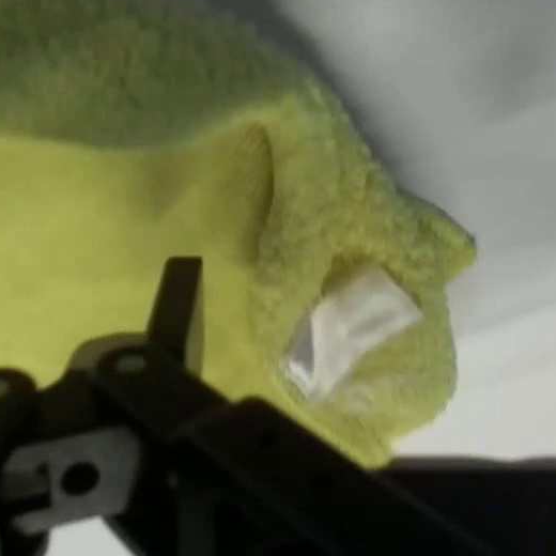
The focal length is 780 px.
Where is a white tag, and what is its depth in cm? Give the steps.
Location: (365, 311)
Endpoints: (287, 377), (398, 286)
Span in the image = sqrt((398 - 287)**2 + (377 - 286)**2) = 144 px
Physical span ~ 3.4 cm
Depth = focal length * physical span / span in the image = 780 * 3.4 / 144 = 18.4 cm
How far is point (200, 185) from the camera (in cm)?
16.6
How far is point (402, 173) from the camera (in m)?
0.20
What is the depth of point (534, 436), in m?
0.29
